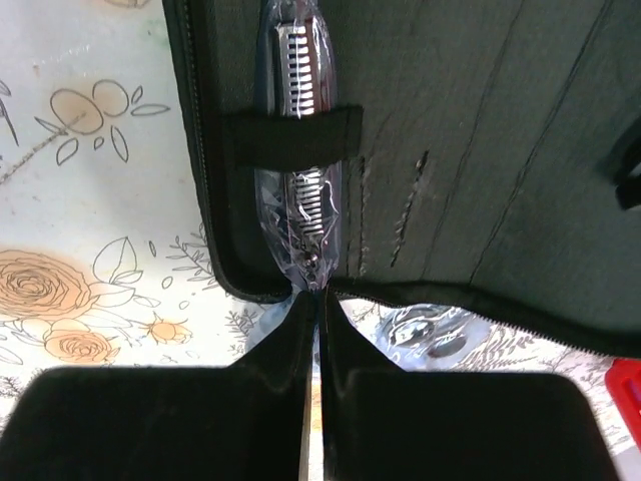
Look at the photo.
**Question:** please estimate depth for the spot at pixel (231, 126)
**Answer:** The spot at pixel (231, 126) sits about 11 cm away.

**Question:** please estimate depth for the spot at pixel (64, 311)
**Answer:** The spot at pixel (64, 311) sits about 15 cm away.

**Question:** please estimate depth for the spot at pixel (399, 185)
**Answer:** The spot at pixel (399, 185) sits about 14 cm away.

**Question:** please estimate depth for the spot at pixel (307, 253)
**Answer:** The spot at pixel (307, 253) sits about 13 cm away.

